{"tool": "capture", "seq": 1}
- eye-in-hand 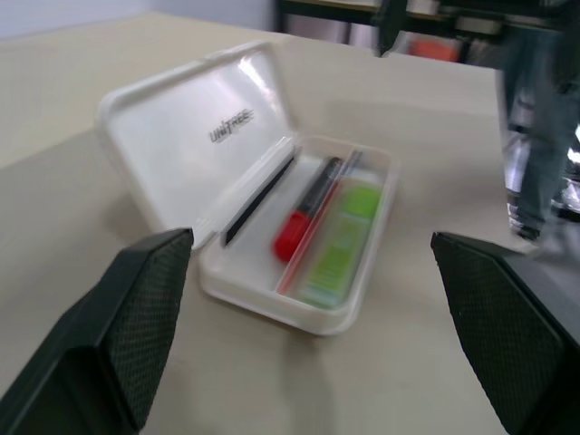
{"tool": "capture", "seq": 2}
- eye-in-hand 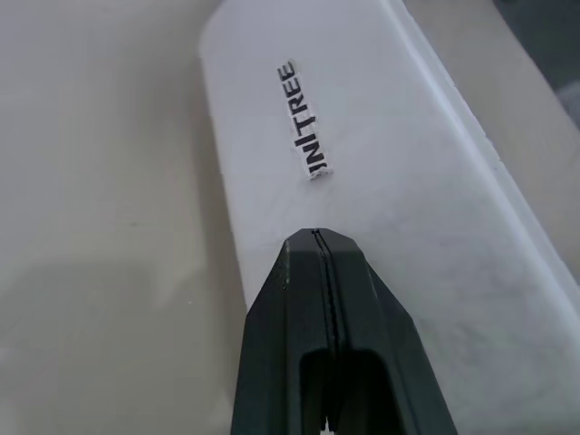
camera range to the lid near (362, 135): 0.104 m
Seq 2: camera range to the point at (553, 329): 0.071 m
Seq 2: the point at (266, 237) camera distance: 0.116 m
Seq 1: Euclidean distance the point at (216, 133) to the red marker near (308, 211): 0.078 m
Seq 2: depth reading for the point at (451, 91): 0.093 m
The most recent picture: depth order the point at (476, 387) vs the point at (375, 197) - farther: the point at (375, 197)
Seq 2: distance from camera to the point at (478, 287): 0.080 m
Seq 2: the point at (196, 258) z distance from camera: 0.136 m
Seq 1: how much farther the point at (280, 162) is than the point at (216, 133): 0.060 m
